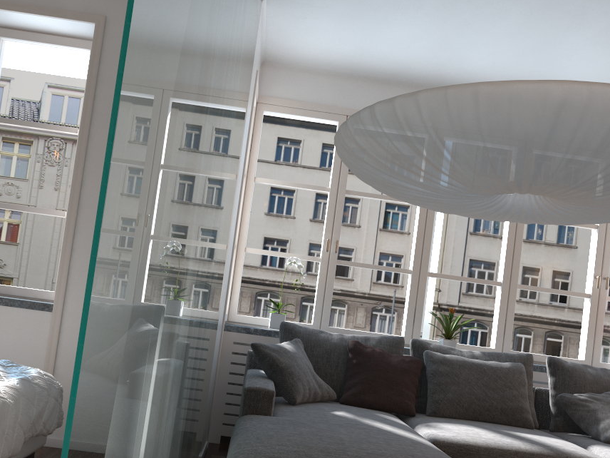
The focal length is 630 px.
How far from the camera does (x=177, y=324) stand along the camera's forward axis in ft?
5.83

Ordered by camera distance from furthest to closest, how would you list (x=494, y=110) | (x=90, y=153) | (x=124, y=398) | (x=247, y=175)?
(x=247, y=175)
(x=90, y=153)
(x=494, y=110)
(x=124, y=398)

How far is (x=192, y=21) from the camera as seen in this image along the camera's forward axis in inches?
55.0

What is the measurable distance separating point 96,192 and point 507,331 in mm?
3089

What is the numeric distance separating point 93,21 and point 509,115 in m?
2.85

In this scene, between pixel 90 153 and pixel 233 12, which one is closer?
pixel 233 12

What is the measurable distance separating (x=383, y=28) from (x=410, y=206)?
5562 centimetres

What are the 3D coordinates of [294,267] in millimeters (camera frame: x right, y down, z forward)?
(-1009, 3793, 61186)

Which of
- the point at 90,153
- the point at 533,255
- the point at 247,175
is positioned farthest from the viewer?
the point at 533,255

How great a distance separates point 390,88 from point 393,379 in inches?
89.6

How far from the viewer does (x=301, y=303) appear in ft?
198

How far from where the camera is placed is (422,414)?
149 inches

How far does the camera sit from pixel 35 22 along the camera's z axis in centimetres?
391

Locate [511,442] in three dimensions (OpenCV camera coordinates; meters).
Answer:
(1.07, 1.10, 3.21)

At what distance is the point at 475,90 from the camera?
1.83 meters

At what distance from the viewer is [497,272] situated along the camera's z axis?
174 feet

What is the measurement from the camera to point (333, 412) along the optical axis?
329 centimetres

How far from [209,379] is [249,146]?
6.25 ft

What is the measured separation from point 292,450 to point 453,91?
1.35 m

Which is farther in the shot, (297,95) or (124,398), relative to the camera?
(297,95)

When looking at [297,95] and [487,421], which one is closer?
[487,421]

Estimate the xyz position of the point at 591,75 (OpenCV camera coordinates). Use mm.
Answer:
(1930, -1021, 4420)

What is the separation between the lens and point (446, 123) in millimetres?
1927
